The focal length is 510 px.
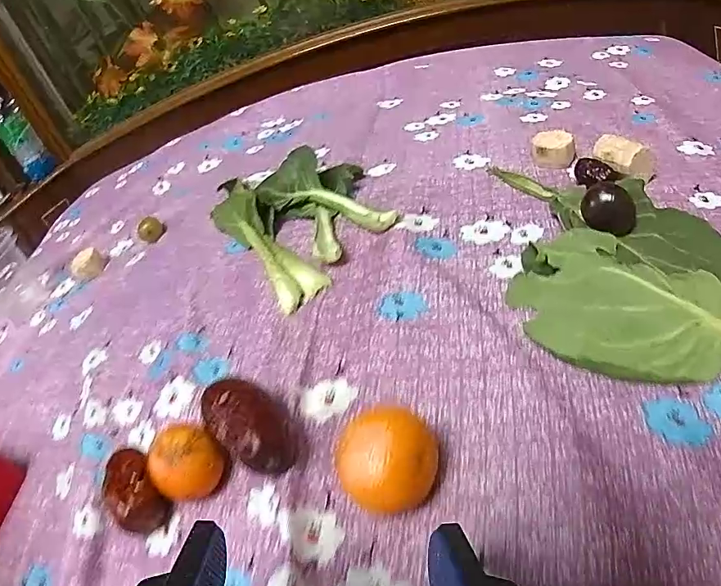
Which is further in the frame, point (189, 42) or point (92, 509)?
point (189, 42)

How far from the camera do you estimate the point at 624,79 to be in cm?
39.8

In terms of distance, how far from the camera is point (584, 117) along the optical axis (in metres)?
0.356

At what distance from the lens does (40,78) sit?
1226 mm

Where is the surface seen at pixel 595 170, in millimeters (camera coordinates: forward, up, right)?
(265, 77, 135)

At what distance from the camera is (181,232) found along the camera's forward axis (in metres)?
0.418

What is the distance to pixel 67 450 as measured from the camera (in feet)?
0.819

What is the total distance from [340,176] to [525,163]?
13.0cm

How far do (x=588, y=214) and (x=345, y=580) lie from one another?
0.204 meters

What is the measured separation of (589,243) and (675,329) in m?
0.063

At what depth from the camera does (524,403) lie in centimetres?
18.0

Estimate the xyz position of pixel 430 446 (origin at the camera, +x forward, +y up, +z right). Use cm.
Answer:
(15.7, -4.9, 2.3)

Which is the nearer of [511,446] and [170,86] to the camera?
[511,446]

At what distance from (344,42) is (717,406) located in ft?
3.898

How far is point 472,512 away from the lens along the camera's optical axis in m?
0.155

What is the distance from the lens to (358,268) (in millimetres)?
281

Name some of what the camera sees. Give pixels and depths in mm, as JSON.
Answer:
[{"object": "lone orange", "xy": [386, 458], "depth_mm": 149}, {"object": "big green leaf", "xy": [642, 305], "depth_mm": 184}]

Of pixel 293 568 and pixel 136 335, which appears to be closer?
pixel 293 568
